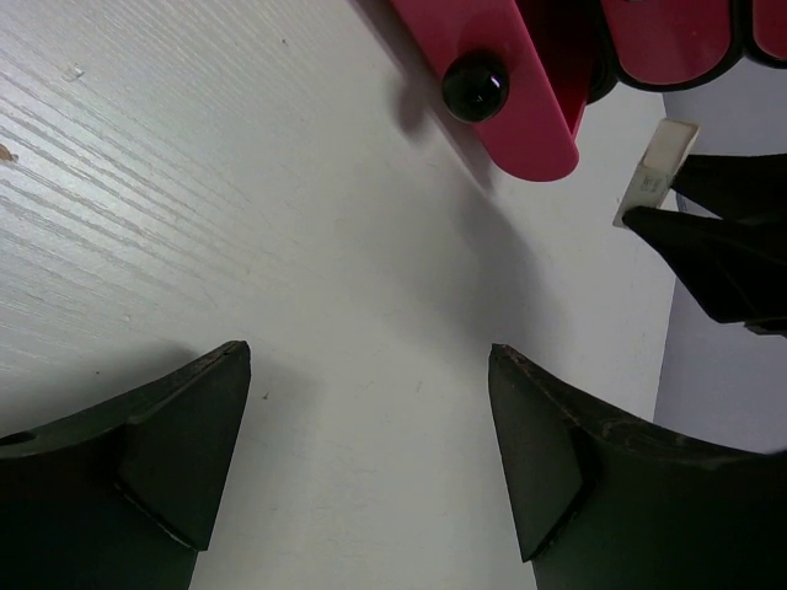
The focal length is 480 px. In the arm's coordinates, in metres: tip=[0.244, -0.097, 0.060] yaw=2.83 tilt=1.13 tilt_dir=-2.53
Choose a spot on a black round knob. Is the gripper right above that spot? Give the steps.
Black round knob: at (476, 79)
Where the gripper would land: (263, 337)
Error right in the image ≈ 0.080 m
Error up in the image ≈ 0.108 m
Image right, in the arm's axes = (cos(yaw), sin(yaw)) = (cos(2.83), sin(2.83)) = (-0.952, 0.307)
Image up, in the arm's axes = (-sin(yaw), cos(yaw)) = (-0.307, -0.952)
Move = error right * image right + error up * image up = 0.080 * (-0.952, 0.307) + 0.108 * (-0.307, -0.952) = (-0.109, -0.078) m
Target = tip + move = (0.244, -0.097) + (-0.109, -0.078) = (0.135, -0.175) m
Length of the move = sqrt((-0.109)^2 + (-0.078)^2) = 0.134 m
Lined up (within 0.02 m)? 0.134 >= 0.02, so no
